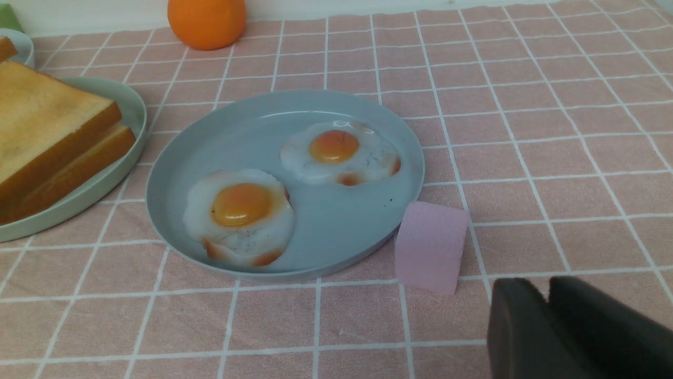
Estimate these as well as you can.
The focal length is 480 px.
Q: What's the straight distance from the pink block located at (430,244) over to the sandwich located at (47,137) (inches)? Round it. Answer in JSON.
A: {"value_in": 10}
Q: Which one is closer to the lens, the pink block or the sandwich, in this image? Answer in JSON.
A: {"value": "pink block"}
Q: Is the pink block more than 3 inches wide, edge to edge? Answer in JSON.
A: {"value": false}
